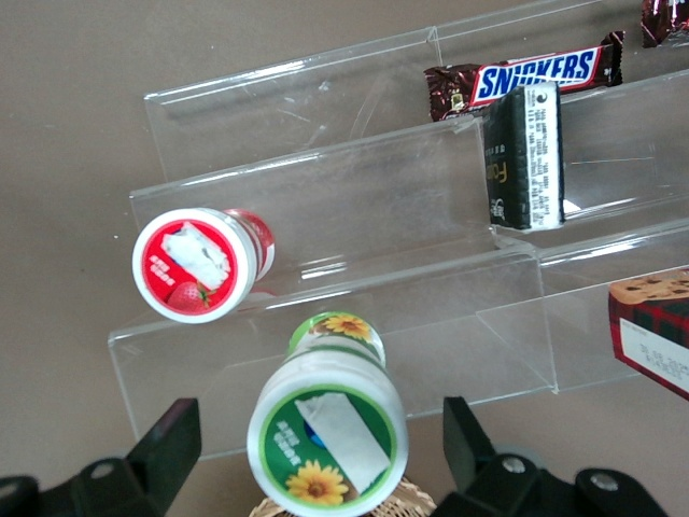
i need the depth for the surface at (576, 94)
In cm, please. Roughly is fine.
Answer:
31 centimeters
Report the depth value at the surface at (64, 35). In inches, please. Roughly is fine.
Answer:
13 inches
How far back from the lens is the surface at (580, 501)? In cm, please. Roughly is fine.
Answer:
9 centimeters
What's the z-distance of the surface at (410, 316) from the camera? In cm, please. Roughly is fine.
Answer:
22 centimeters
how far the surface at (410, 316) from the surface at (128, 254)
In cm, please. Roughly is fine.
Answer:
27 centimeters
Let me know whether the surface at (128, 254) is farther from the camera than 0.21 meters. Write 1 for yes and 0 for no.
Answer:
1
